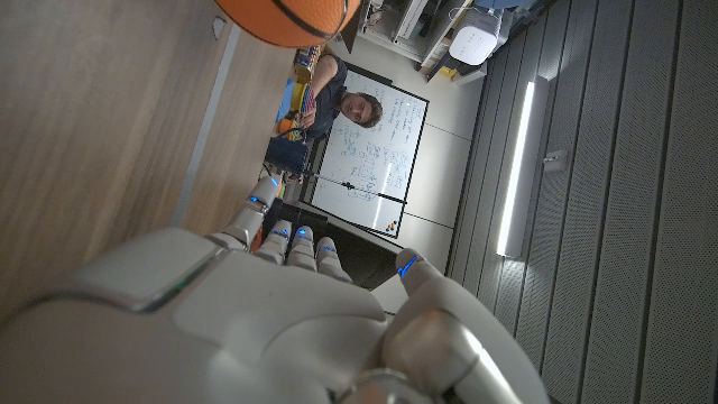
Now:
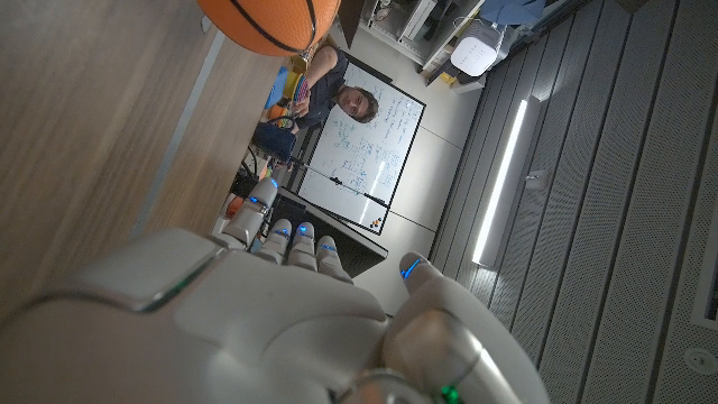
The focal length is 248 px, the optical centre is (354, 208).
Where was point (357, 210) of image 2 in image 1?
[370, 215]
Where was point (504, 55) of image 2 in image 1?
[504, 40]
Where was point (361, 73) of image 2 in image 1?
[361, 78]
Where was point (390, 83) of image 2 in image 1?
[391, 84]
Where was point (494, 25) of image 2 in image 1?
[490, 11]
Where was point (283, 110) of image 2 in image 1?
[291, 123]
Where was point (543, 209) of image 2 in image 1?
[567, 192]
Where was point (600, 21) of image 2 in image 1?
out of view
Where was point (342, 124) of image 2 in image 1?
[347, 131]
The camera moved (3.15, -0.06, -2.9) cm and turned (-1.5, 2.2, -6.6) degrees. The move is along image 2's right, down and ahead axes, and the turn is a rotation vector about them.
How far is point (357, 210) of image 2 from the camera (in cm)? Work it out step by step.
Match in image 1: (370, 215)
Lens distortion: small
Without the rotation = (370, 215) rotated by (1.5, -2.2, 6.6) degrees = (360, 210)
Shift in x = 360 - 357 = 3 px, too small to triangulate
Estimated depth: about 210.0 cm
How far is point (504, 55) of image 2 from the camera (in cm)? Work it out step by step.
Match in image 1: (504, 40)
Lens distortion: small, but non-square pixels can throw off triangulation
Estimated depth: about 208.6 cm
